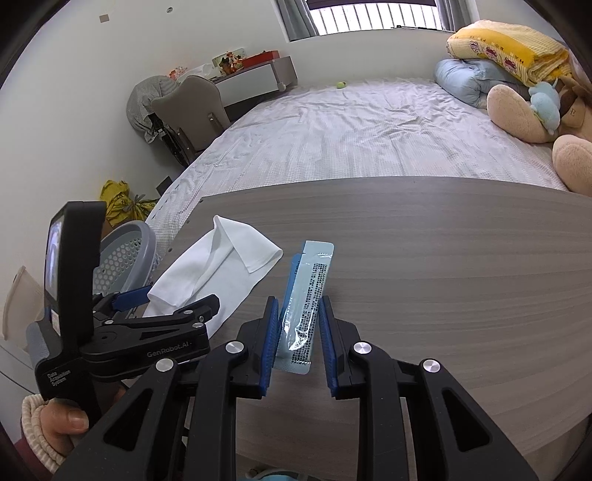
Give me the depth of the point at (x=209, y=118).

Roughly 105.5 cm from the viewpoint.

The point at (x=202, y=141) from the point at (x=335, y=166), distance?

My estimate is 110.2 cm.

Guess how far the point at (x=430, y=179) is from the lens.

It's roughly 23.9 cm from the lens.

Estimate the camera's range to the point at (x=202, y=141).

The camera is 119.8 cm from the point at (x=202, y=141).

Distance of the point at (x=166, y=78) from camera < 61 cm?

no

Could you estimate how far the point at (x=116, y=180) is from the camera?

Close to 108.1 cm.

